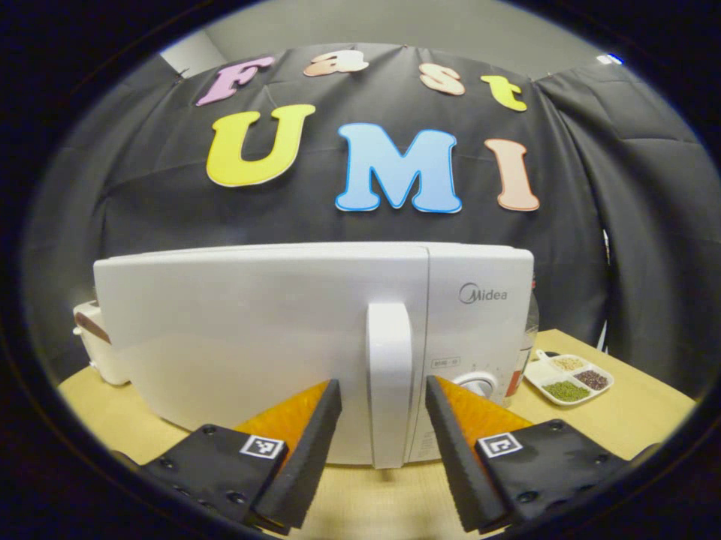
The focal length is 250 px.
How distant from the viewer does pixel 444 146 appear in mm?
624

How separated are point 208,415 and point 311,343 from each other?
0.162 m

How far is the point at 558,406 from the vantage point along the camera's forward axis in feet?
0.706

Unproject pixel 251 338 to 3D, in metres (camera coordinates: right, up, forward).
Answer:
(-0.074, -0.052, 0.145)

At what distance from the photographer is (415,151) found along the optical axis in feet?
2.033

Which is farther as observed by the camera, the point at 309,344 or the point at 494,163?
the point at 494,163

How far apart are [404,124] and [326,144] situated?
0.849ft

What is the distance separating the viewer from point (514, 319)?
141 mm

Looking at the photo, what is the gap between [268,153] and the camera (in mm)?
589

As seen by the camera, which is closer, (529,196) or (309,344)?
(309,344)

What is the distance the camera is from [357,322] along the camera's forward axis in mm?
142

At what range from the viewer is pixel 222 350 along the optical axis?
0.146 meters

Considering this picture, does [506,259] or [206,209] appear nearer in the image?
[506,259]

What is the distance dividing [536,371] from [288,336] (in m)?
0.435

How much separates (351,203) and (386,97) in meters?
0.483

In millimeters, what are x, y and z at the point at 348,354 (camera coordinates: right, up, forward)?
(-9, -61, 144)

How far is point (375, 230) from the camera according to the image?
616 mm

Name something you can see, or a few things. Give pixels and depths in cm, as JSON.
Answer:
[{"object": "white microwave", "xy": [262, 337], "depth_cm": 14.5}]
